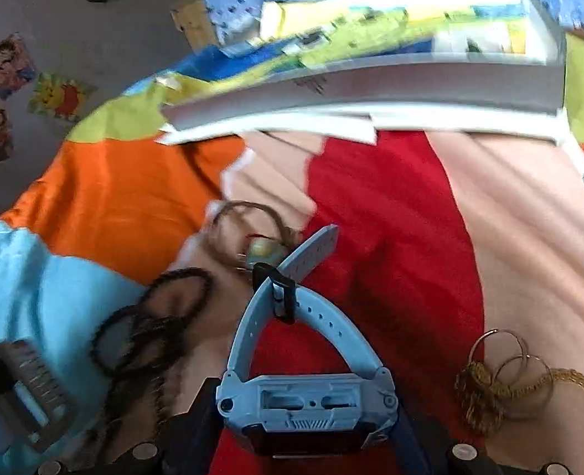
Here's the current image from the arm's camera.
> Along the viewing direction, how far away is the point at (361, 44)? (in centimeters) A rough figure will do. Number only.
29
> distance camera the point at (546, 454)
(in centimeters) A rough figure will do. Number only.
8
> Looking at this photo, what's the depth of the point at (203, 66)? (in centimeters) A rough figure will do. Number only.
35
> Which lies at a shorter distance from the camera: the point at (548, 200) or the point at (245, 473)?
point at (245, 473)
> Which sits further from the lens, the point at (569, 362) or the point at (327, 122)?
point at (327, 122)
